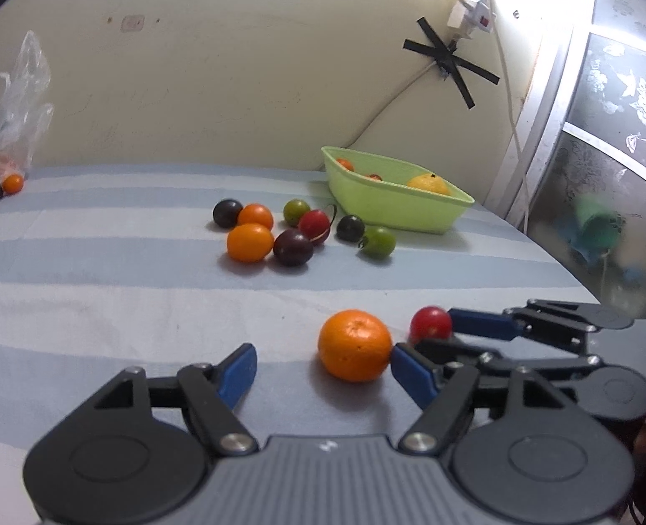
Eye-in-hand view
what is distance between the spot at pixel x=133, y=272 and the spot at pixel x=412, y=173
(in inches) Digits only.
16.0
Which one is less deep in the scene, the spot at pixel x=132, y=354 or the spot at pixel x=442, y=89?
spot at pixel x=132, y=354
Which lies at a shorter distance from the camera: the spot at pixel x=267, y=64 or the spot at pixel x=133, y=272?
spot at pixel x=133, y=272
